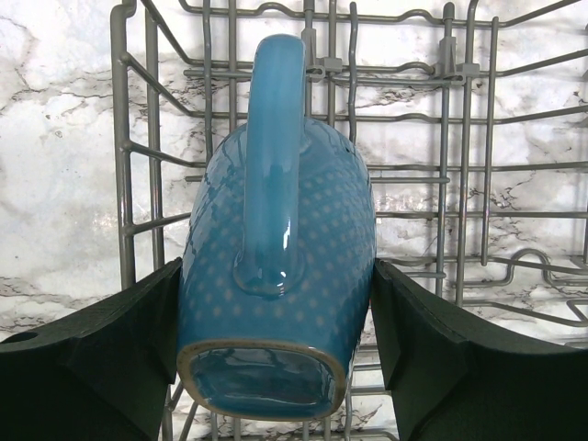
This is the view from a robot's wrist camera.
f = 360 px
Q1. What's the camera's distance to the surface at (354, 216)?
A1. 11.9 centimetres

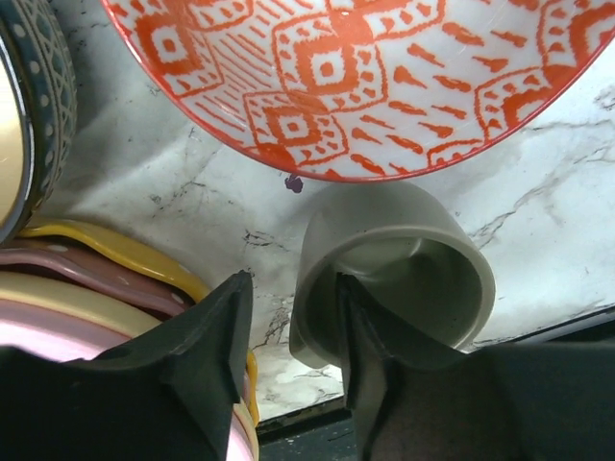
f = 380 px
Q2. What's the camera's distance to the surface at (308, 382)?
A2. 22.9 centimetres

